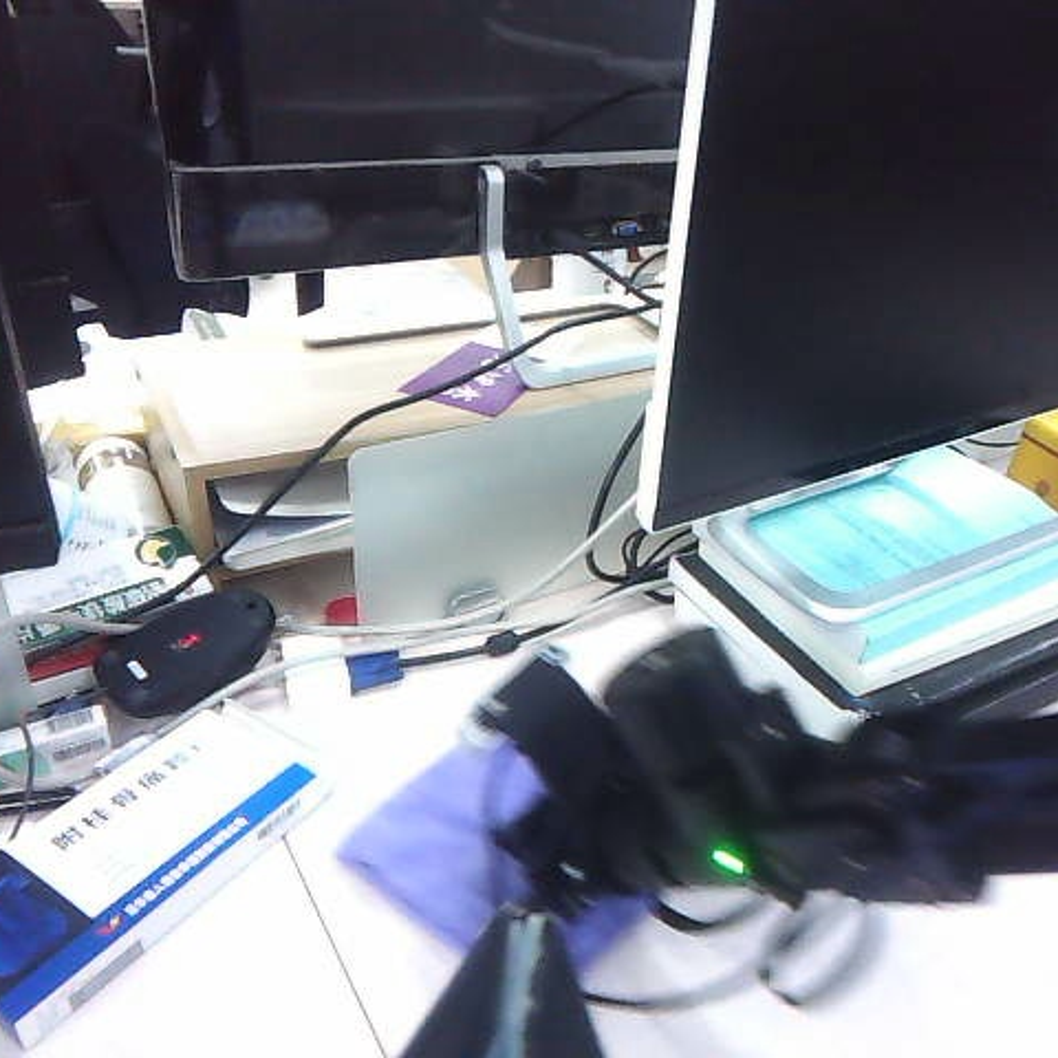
How much distance separates the camera from the rag seen at <426, 847> (centimetres)? Leave out the unit.

57.7

To grasp the black mouse seen at <184, 649>, what opening width is needed (centimetres)? Leave out the unit.

6.6

